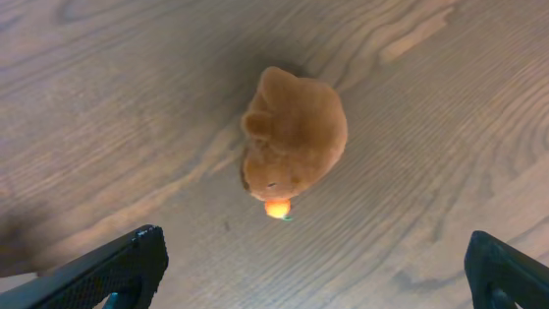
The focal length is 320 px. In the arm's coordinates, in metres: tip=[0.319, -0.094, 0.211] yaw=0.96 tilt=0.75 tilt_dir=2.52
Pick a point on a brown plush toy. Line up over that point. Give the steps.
Brown plush toy: at (293, 118)
Going straight down, the gripper lands at: (310, 248)
Gap right in the image ~ -0.015 m
Gap up in the image ~ 0.101 m
Image right, in the arm's axes = (cos(yaw), sin(yaw)) = (cos(0.96), sin(0.96)) = (0.574, 0.819)
Image up, in the arm's axes = (-sin(yaw), cos(yaw)) = (-0.819, 0.574)
Move = gap right * image right + gap up * image up = -0.015 * (0.574, 0.819) + 0.101 * (-0.819, 0.574) = (-0.091, 0.046) m
Goal = tip + move = (0.319, -0.094) + (-0.091, 0.046) = (0.228, -0.048) m
Length of the move = sqrt((-0.091)**2 + 0.046**2) = 0.102 m
Already lined up (within 0.02 m)? 0.102 >= 0.02, so no
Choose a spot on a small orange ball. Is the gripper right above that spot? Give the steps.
Small orange ball: at (278, 207)
Going straight down, the gripper lands at: (310, 248)
Gap right in the image ~ -0.028 m
Gap up in the image ~ 0.035 m
Image right, in the arm's axes = (cos(yaw), sin(yaw)) = (cos(0.96), sin(0.96)) = (0.574, 0.819)
Image up, in the arm's axes = (-sin(yaw), cos(yaw)) = (-0.819, 0.574)
Move = gap right * image right + gap up * image up = -0.028 * (0.574, 0.819) + 0.035 * (-0.819, 0.574) = (-0.045, -0.003) m
Goal = tip + move = (0.319, -0.094) + (-0.045, -0.003) = (0.274, -0.097) m
Length of the move = sqrt((-0.045)**2 + (-0.003)**2) = 0.045 m
Lined up (within 0.02 m)? 0.045 >= 0.02, so no
